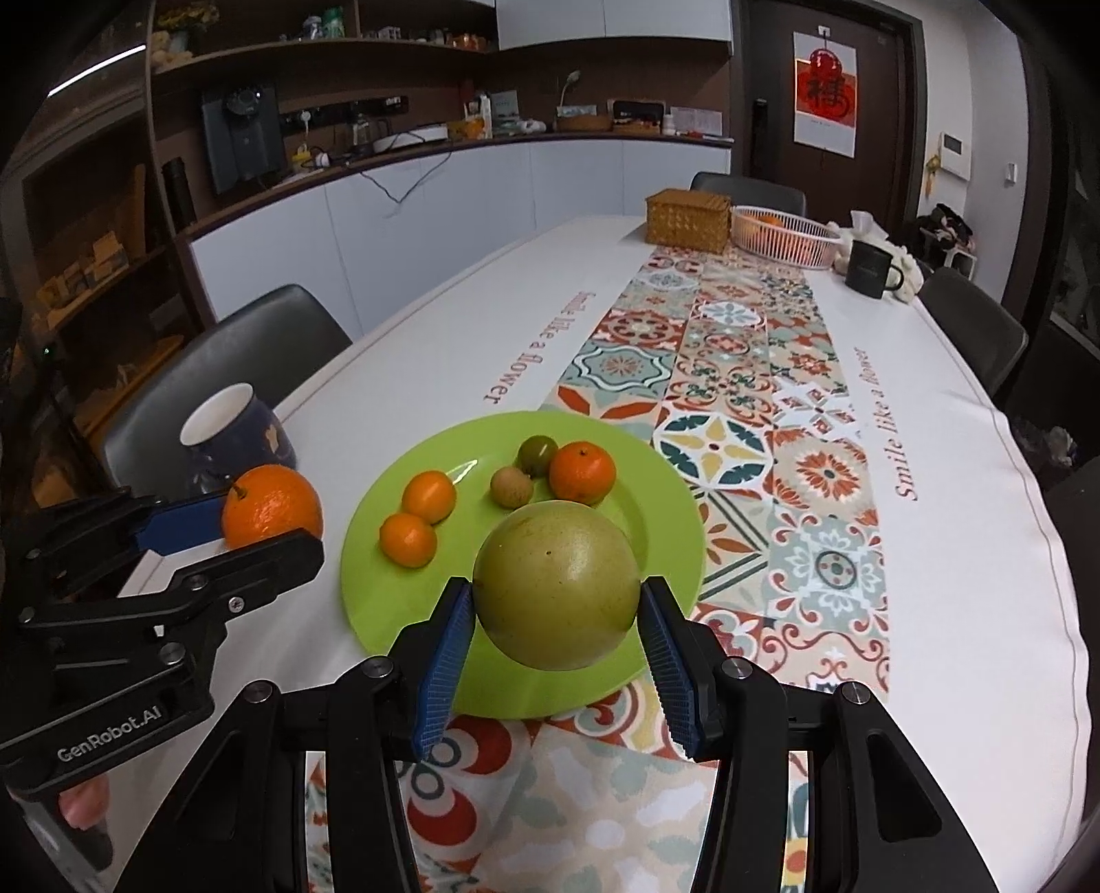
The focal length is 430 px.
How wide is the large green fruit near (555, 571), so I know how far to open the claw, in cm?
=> ~4.3 cm.
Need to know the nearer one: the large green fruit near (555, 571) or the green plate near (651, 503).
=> The large green fruit.
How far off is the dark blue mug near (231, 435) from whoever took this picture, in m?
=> ~0.242 m.
